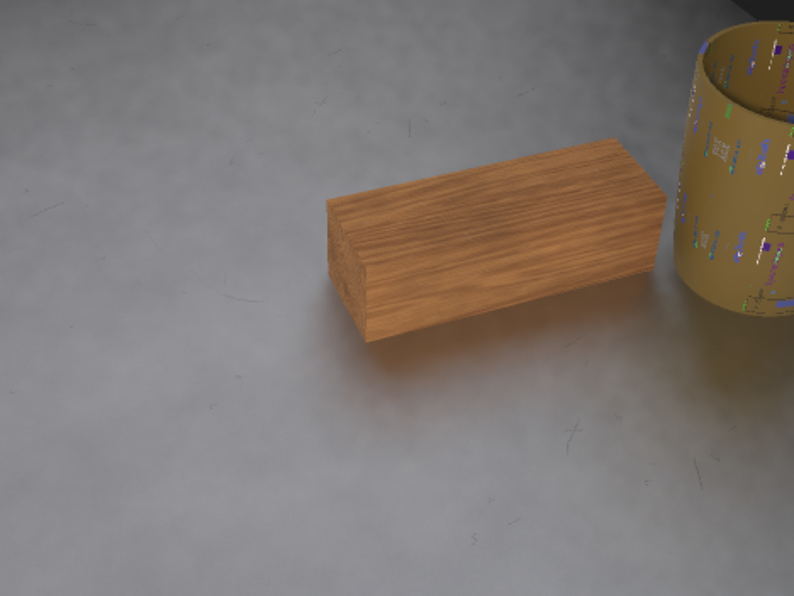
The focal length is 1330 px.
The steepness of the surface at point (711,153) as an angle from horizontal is 89 deg.
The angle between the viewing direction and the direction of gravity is 49 deg.
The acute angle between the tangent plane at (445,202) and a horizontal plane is 0 deg.
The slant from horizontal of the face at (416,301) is 90 deg.
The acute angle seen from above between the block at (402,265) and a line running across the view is 22 deg.
